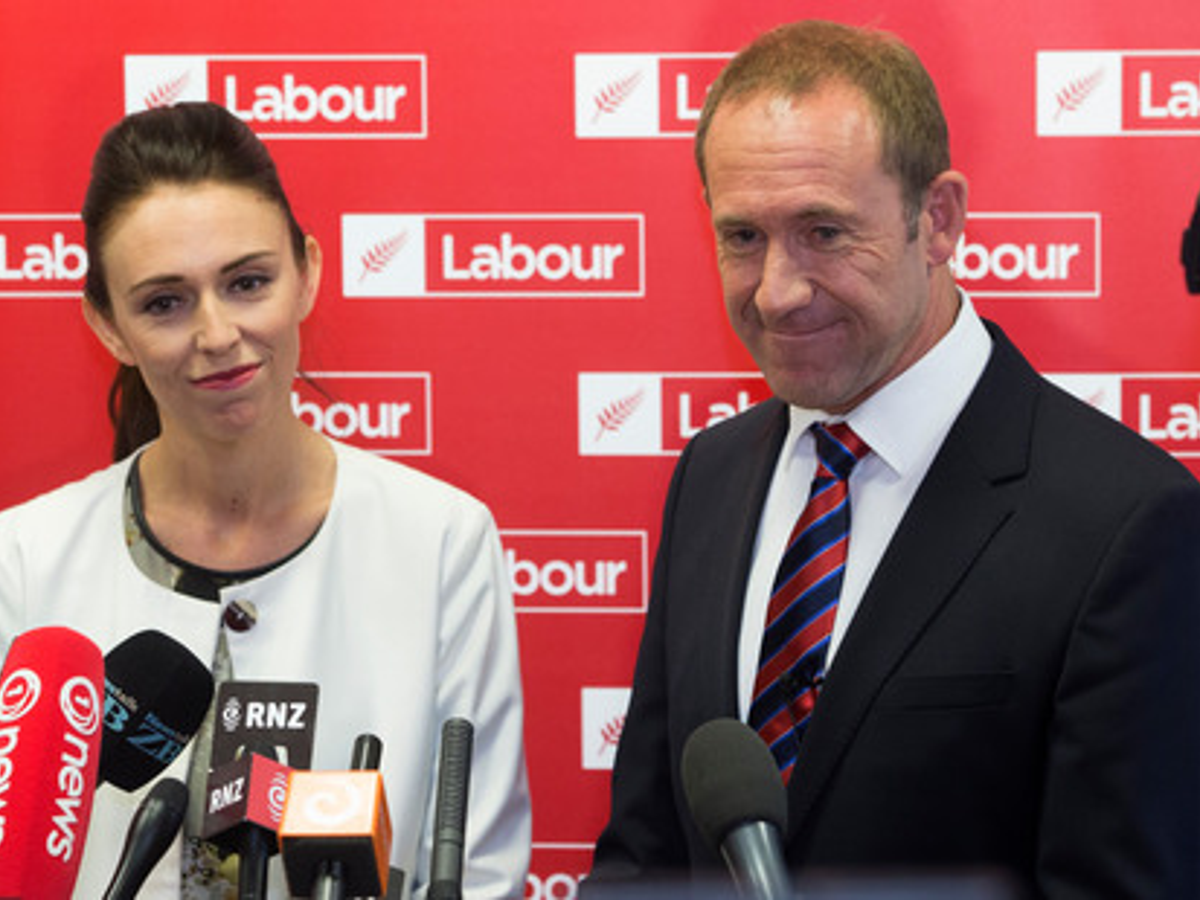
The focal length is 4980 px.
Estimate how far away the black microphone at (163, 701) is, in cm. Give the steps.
Opposite edges: (146, 629), (145, 785)
Actual size parallel to the image plane ~ 9.6 cm
Size in pixels = sqrt((146 - 145)**2 + (785 - 629)**2) = 156 px
Distance = focal length * actual size / size in pixels = 4980 * 9.6 / 156 = 306.5 cm
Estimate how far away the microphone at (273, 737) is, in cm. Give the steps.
Opposite edges: (253, 681), (232, 847)
Actual size parallel to the image plane ~ 10.5 cm
Size in pixels = sqrt((253 - 232)**2 + (847 - 681)**2) = 167 px
Distance = focal length * actual size / size in pixels = 4980 * 10.5 / 167 = 313.1 cm
